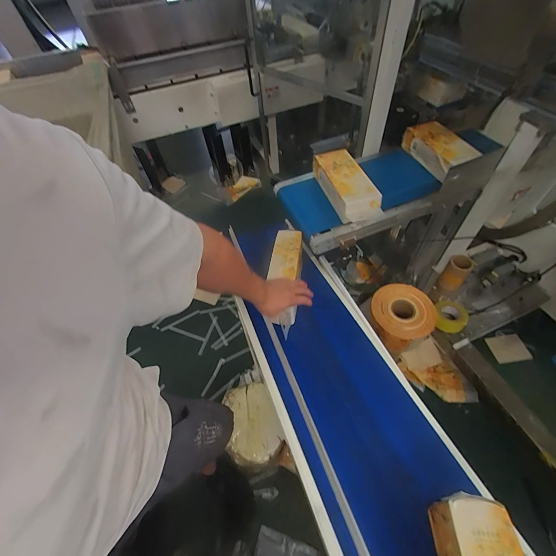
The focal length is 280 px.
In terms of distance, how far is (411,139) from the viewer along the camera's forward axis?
1.184 meters

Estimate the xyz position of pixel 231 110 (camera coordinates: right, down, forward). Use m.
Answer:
(-0.284, -1.012, 1.711)

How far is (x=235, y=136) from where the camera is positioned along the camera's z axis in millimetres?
2209

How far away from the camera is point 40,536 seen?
205 millimetres

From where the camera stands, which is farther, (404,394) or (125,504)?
(404,394)

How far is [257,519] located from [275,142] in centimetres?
213.5

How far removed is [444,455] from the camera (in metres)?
0.625

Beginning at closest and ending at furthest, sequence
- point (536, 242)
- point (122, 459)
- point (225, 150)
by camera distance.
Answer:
point (122, 459)
point (536, 242)
point (225, 150)

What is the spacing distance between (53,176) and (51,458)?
0.644 ft

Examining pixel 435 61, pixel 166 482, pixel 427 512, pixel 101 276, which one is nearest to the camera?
pixel 101 276

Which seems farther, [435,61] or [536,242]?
[536,242]

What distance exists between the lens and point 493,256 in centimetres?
139.2

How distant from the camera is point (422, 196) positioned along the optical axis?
3.654ft

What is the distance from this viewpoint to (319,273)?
105.1 centimetres

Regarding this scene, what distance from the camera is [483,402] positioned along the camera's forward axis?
121.0 cm

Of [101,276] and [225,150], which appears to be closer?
[101,276]

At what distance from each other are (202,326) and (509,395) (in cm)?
141.4

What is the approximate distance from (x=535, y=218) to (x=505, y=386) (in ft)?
2.449

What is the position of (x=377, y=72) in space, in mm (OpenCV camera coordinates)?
(416, -855, 1179)

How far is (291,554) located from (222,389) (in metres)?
0.651

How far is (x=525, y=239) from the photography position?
131.8 cm

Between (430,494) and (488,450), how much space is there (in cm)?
84.9

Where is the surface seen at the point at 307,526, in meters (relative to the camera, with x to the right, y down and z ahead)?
(0.107, 0.917, 1.043)
